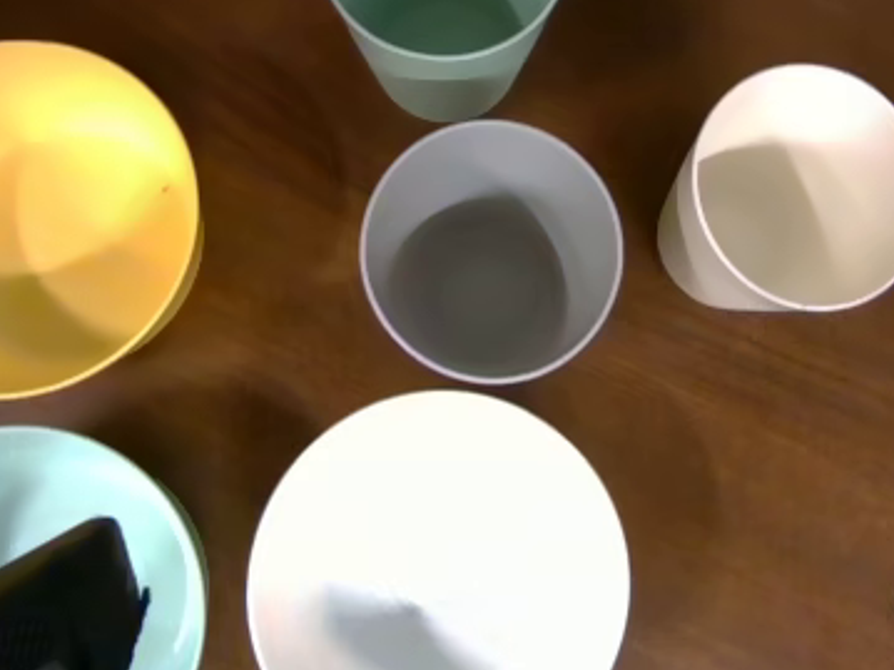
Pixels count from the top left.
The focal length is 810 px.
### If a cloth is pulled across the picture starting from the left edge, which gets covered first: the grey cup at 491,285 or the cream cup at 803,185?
The grey cup

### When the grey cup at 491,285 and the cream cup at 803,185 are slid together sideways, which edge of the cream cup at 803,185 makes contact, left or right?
Left

